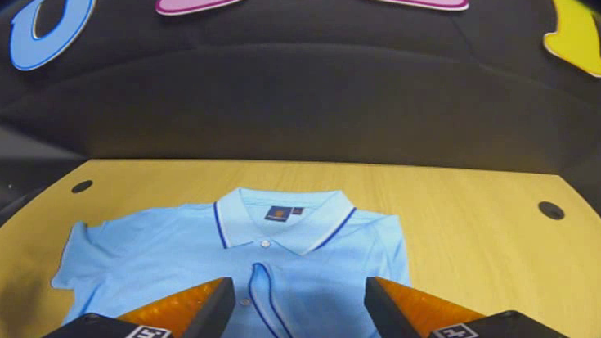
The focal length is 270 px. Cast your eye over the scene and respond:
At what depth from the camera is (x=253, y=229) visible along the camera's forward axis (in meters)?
0.299

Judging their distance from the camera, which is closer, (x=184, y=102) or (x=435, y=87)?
(x=435, y=87)

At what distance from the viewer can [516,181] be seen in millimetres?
389

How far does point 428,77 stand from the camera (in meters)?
0.317

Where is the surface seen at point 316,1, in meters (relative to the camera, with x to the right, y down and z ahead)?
(0.019, -0.232, 0.256)

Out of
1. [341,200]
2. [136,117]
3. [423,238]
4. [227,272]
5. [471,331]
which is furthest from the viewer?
[136,117]

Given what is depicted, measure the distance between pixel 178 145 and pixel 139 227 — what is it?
0.212 meters

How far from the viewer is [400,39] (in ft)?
0.925

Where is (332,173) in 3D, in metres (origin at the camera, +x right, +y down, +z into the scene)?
(0.053, 0.007, 0.428)

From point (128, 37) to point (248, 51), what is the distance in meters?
0.206

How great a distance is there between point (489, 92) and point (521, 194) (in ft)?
0.720

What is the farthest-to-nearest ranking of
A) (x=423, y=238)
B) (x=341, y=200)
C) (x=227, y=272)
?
(x=341, y=200)
(x=423, y=238)
(x=227, y=272)

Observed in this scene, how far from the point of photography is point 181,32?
11.49 inches

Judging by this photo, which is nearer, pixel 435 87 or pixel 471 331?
pixel 471 331

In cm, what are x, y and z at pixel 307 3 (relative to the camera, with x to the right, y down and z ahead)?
(0.9, -22.9, 25.9)

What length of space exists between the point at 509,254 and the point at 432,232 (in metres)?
0.117

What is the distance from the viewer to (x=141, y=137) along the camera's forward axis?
45.8cm

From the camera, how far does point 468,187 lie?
1.247ft

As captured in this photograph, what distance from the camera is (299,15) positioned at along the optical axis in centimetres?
27.2

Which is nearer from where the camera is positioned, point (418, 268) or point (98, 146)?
point (418, 268)

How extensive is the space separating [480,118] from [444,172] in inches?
5.17

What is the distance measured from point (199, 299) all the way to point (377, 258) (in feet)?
0.659

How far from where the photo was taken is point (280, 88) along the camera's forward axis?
357mm
